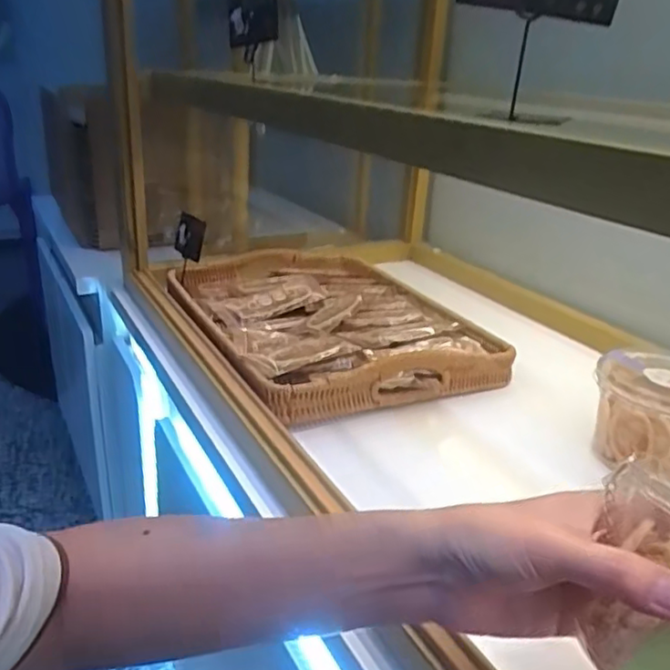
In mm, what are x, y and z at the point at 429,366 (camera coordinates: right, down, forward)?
(97, 32, 653)

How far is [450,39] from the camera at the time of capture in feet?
3.207

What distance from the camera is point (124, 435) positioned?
1127mm

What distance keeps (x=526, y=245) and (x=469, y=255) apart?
9.9 centimetres

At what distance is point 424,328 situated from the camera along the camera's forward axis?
758 mm

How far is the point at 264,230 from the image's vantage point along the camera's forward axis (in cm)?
128.9

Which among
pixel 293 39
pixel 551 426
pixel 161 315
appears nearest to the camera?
pixel 551 426

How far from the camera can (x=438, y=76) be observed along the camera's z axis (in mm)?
1041

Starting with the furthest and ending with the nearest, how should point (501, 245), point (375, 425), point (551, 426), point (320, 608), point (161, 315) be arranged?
point (501, 245) → point (161, 315) → point (551, 426) → point (375, 425) → point (320, 608)

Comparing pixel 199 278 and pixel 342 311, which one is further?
pixel 199 278

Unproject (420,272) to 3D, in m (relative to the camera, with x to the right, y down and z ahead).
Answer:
(0.148, -0.109, 1.109)

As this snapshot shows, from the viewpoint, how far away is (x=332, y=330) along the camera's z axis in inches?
29.77

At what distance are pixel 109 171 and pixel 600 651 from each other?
3.448 ft

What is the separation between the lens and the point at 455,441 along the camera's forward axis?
653 millimetres

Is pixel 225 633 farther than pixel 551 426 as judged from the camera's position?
No

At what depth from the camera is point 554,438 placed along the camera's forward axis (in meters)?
0.698

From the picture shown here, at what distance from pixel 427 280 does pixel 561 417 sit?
0.411m

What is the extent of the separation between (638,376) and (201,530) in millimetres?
424

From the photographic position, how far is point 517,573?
0.911ft

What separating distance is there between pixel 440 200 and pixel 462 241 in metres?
0.082

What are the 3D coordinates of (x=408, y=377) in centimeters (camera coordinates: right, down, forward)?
(7.5, 4.3, 64.9)

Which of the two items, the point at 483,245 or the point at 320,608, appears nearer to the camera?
the point at 320,608

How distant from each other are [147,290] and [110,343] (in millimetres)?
201
